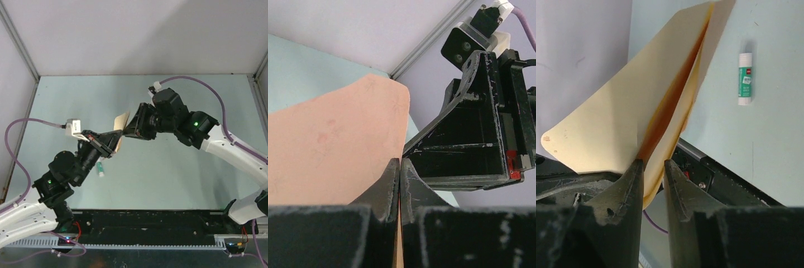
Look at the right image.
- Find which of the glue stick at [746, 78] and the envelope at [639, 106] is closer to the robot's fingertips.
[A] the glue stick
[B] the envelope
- B
